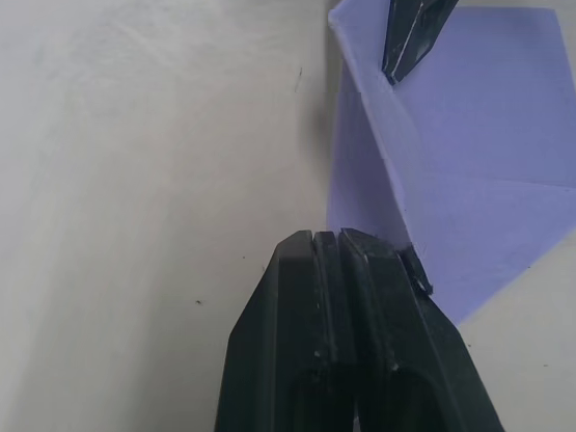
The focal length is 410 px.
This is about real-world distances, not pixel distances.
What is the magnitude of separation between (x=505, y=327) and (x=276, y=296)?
5.8cm

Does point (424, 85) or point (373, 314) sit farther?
point (424, 85)

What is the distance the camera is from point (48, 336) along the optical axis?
0.336ft

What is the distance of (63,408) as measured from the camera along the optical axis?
9.4 cm

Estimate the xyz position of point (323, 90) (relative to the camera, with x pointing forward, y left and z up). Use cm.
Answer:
(12.6, -1.1, 3.9)

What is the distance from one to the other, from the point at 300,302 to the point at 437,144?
0.236 ft

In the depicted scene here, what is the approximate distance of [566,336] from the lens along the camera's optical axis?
0.090 meters

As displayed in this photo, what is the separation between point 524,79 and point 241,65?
9.1cm

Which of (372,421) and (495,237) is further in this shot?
(495,237)

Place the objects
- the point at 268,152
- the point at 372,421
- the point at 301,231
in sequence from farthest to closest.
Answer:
1. the point at 268,152
2. the point at 301,231
3. the point at 372,421

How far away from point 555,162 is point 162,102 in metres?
0.120

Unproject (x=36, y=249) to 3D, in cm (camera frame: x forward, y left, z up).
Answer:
(11.4, 7.0, -0.9)

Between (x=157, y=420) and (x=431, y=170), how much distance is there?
3.57 inches

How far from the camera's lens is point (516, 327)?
9.1 cm

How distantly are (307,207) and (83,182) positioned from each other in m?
0.069

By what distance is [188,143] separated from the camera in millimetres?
127

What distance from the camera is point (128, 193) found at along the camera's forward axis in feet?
0.393

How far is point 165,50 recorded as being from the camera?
147mm

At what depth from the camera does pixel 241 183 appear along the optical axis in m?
0.117

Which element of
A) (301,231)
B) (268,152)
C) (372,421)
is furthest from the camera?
(268,152)

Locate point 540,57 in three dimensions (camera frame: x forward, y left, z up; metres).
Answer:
(0.120, -0.076, 0.048)

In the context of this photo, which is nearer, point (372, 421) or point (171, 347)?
point (372, 421)

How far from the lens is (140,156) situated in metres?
0.126
